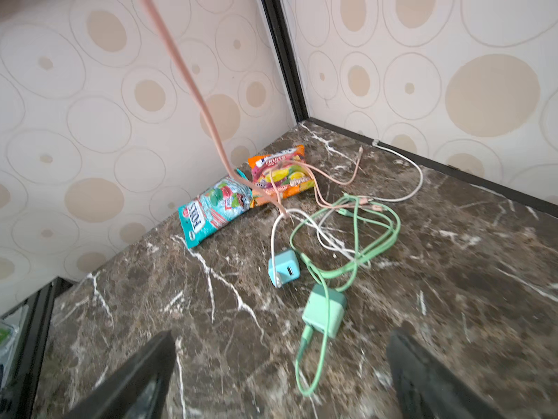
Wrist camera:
Please report the left/right offset of the green charger at pixel [321, 311] from the gripper. No need to be exact.
0.05 metres to the right
Looking at this frame, how far are the fingertips from the blue charger at pixel [284, 267]? No need to be exact.
0.24 metres
Would the hand remain short of the green charger at pixel [321, 311] following a 0.3 metres forward move along its axis?
no
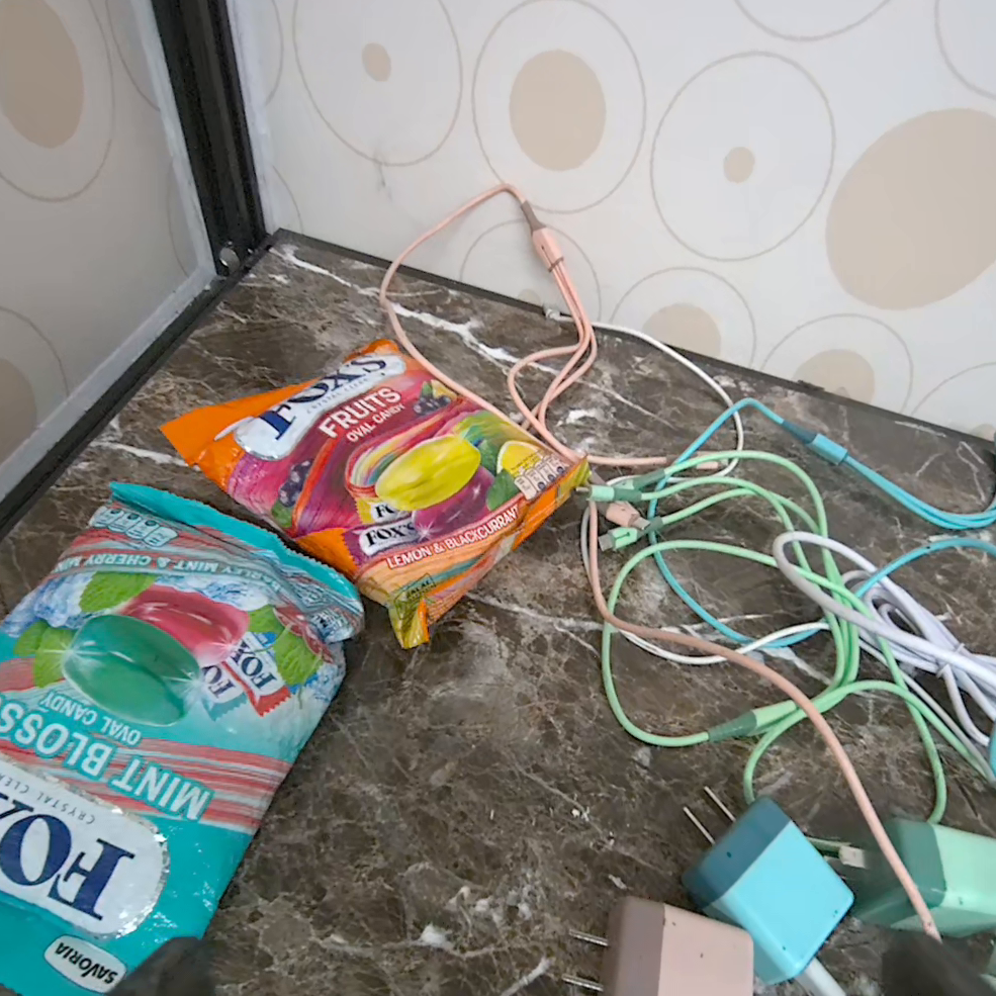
Please report the left/right offset of the pink two-prong charger plug at pixel [677, 984] from the gripper. No need to be exact.
0.04 metres to the right
Looking at this frame, how far are the fingertips from the orange candy bag at pixel [394, 478]? No need to be exact.
0.25 metres
Would the hand remain short of the pink two-prong charger plug at pixel [677, 984] following a 0.04 metres forward move along its axis?
yes
